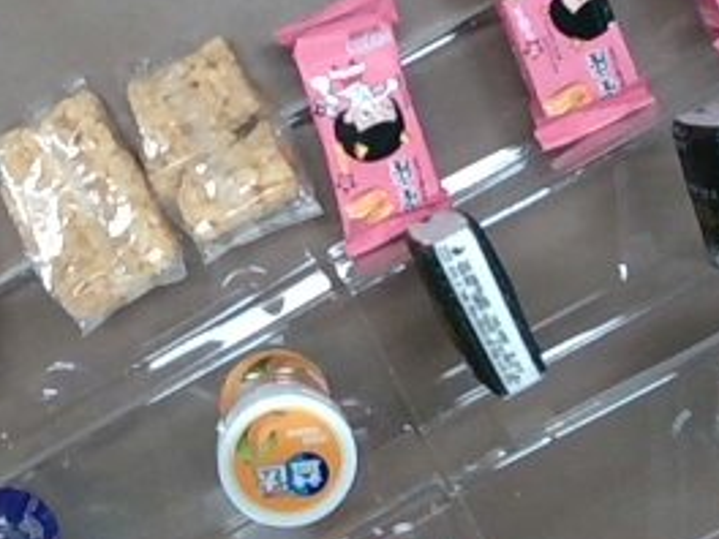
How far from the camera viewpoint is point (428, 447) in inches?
23.35

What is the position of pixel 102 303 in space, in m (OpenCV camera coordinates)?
(-0.130, 0.017, 0.521)

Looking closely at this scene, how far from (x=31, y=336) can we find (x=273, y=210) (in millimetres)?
158

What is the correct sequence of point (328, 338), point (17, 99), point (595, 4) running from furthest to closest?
1. point (328, 338)
2. point (17, 99)
3. point (595, 4)

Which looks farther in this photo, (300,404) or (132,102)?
(132,102)

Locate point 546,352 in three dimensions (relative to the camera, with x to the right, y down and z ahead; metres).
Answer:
(0.101, 0.045, 0.597)

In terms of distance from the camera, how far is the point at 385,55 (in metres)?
0.502

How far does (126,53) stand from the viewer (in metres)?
0.548

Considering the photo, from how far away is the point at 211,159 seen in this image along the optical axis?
0.521m

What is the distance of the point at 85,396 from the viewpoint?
0.573 meters

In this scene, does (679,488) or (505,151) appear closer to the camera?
(505,151)

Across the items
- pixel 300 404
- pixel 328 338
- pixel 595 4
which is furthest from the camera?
pixel 328 338

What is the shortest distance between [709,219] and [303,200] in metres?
0.186

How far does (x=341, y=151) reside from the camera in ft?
1.664

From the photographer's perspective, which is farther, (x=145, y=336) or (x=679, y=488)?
(x=679, y=488)

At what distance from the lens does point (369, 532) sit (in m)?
0.450

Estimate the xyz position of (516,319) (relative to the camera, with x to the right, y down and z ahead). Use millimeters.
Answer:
(64, 21, 452)

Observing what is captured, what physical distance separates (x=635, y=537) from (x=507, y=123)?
9.67 inches

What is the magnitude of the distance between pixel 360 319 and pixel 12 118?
219mm

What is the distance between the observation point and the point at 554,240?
589mm

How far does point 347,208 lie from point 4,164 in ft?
0.595

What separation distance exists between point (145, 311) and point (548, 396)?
8.97 inches

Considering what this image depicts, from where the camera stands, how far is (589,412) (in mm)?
602
